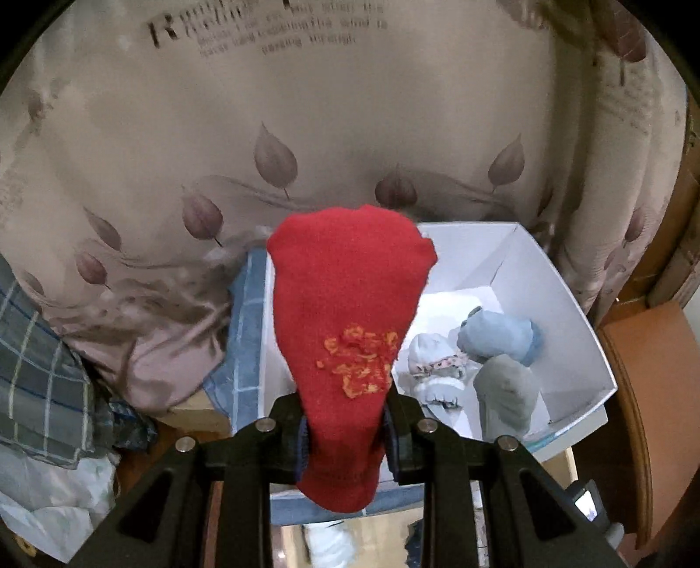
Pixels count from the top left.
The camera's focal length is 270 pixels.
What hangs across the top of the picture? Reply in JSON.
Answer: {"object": "curtain"}
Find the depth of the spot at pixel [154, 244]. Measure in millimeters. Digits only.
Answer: 319
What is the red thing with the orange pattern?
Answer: A red sock-like fabric item
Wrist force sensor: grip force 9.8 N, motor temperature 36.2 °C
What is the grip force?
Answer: The grip force is 9.8 N.
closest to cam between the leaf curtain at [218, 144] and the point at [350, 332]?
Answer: point at [350, 332]
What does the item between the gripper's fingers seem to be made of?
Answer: It seems to be made of soft fabric.
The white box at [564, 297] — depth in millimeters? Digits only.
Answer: 204
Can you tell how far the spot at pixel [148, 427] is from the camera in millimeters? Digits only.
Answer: 593
